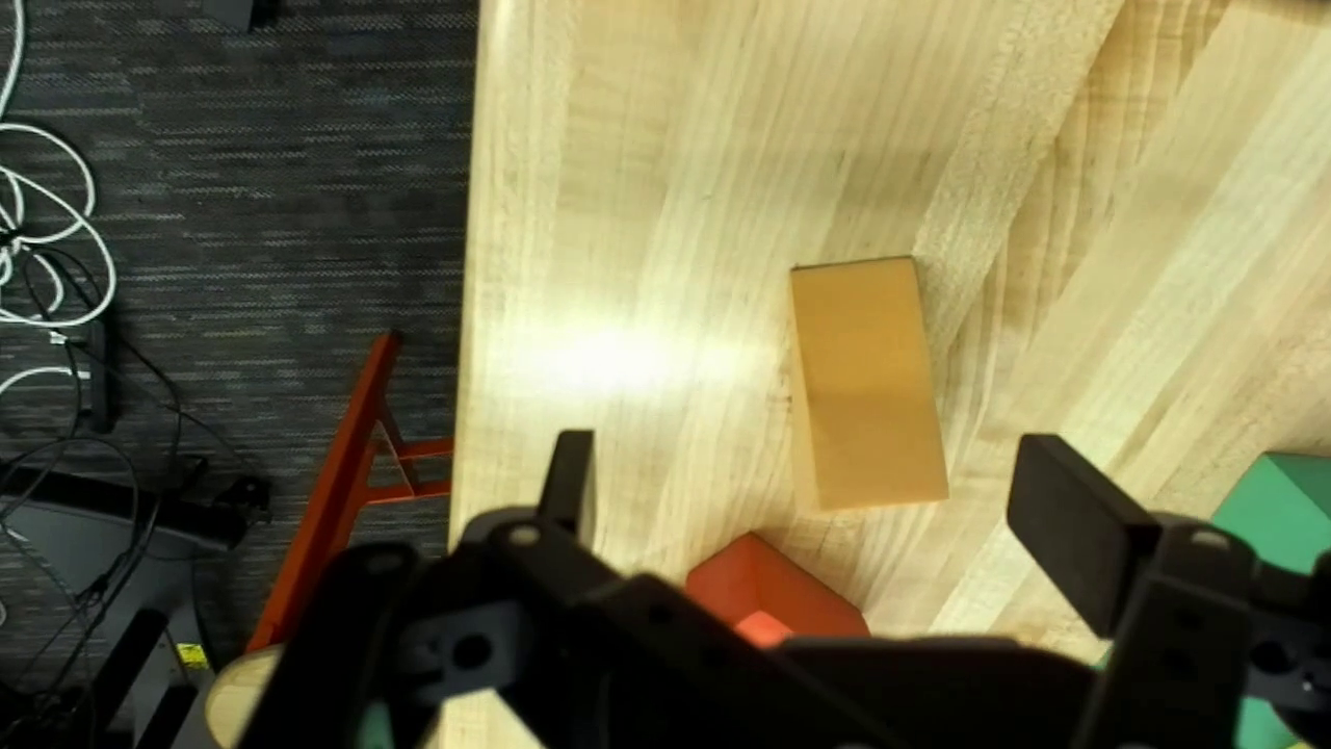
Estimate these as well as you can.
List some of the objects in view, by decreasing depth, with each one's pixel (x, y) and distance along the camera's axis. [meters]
1. black power adapter: [103, 336], 1.284 m
2. orange metal stand: [341, 490], 1.085 m
3. red block: [749, 585], 0.278 m
4. green block: [1280, 507], 0.269 m
5. orange rectangular block: [866, 428], 0.223 m

